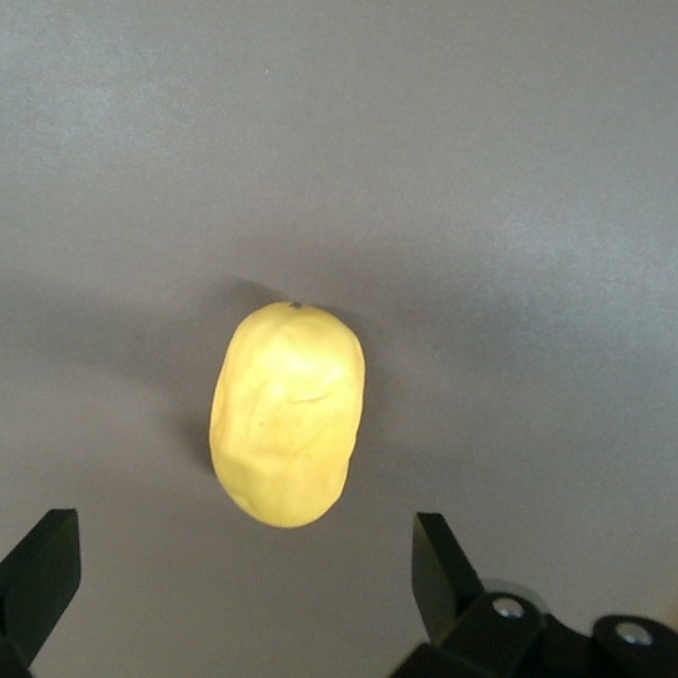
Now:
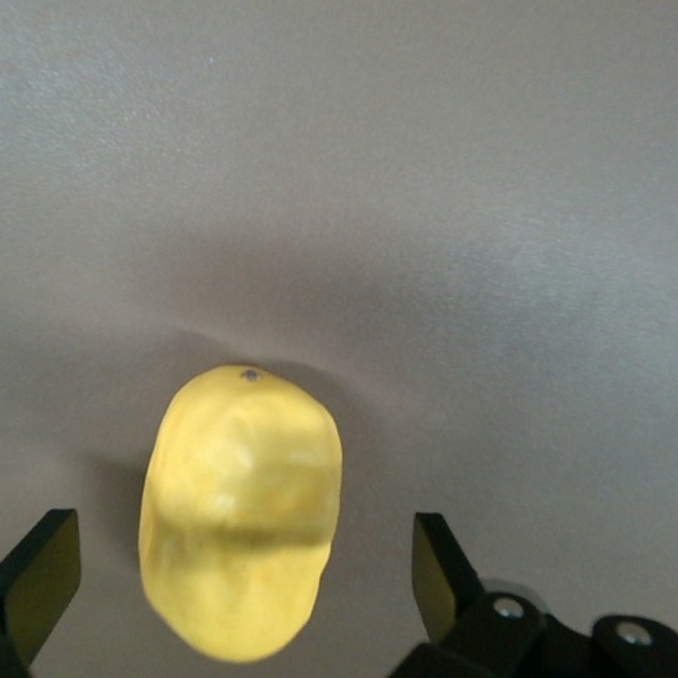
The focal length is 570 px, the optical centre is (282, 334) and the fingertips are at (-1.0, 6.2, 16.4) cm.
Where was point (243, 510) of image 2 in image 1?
[291, 399]
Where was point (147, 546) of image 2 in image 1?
[218, 429]
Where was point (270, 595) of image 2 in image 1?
[310, 471]
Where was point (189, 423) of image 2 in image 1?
[251, 338]
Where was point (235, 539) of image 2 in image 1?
[283, 424]
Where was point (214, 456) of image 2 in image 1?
[270, 360]
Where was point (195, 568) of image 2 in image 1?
[253, 445]
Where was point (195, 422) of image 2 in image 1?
[256, 337]
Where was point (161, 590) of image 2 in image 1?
[227, 465]
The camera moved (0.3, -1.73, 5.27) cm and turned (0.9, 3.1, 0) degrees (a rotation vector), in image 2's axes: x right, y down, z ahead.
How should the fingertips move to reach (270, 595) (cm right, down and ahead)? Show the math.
In image 1: (310, 471)
Lens distortion: small
Without the rotation = (310, 471) rotated by (-0.9, -3.1, 0) degrees = (279, 480)
Disparity in y = 480 - 595 = -115 px
Pixels from centre = 480 - 334 = 146 px
Depth = (focal length × move down - pixels from centre × move ahead) / disparity = (570 × (-1.73) - 146 × 5.27) / (-115) = (-986.1 - 769.42) / (-115) = -1755.52 / (-115) = 15.3 cm
Right of the camera = (x - centre x) × depth / focal length = (270 - 282) × 15.3 / 570 = -0.3 cm
Down from the camera = (y - centre y) × depth / focal length = (595 - 334) × 15.3 / 570 = 7.0 cm
From the fingertips = (right, down, depth) - fingertips = (-0.3, 7.0, 15.3) - (-1.0, 6.2, 16.4) = (0.7, 0.8, -1.1) cm
Would the fingertips close on that exact spot? yes
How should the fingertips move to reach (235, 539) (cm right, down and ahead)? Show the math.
In image 1: (283, 424)
Lens distortion: small
Without the rotation = (283, 424) rotated by (-0.9, -3.1, 0) degrees = (252, 433)
Disparity in y = 433 - 539 = -106 px
Pixels from centre = 433 - 334 = 99 px
Depth = (focal length × move down - pixels from centre × move ahead) / disparity = (570 × (-1.73) - 99 × 5.27) / (-106) = (-986.1 - 521.73) / (-106) = -1507.83 / (-106) = 14.2 cm
Right of the camera = (x - centre x) × depth / focal length = (235 - 282) × 14.2 / 570 = -1.2 cm
Down from the camera = (y - centre y) × depth / focal length = (539 - 334) × 14.2 / 570 = 5.1 cm
From the fingertips = (right, down, depth) - fingertips = (-1.2, 5.1, 14.2) - (-1.0, 6.2, 16.4) = (-0.2, -1.1, -2.2) cm
Would the fingertips close on that exact spot? maybe
